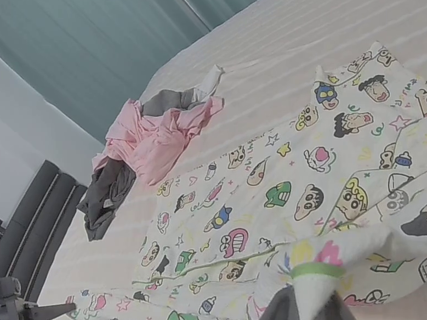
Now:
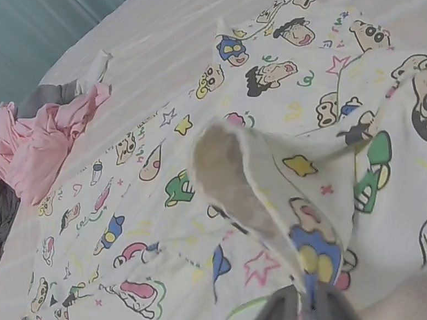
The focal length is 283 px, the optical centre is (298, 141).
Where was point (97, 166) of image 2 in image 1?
[212, 166]
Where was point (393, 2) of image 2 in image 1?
out of view
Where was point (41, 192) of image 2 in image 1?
[159, 176]
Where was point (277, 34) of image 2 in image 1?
[361, 87]
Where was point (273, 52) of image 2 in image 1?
[357, 103]
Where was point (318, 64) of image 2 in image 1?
[388, 119]
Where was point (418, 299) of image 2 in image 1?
[414, 298]
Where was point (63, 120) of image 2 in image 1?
[184, 123]
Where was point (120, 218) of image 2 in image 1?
[228, 209]
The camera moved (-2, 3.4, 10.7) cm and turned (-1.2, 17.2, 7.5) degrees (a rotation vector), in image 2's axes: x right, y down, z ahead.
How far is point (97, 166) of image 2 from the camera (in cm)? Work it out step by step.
Match in image 1: (212, 166)
Lens distortion: too large to triangulate
Depth by eye ≈ 36.0 cm
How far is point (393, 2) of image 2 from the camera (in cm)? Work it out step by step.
Match in image 1: out of view, so can't triangulate
Depth by eye ≈ 30.1 cm
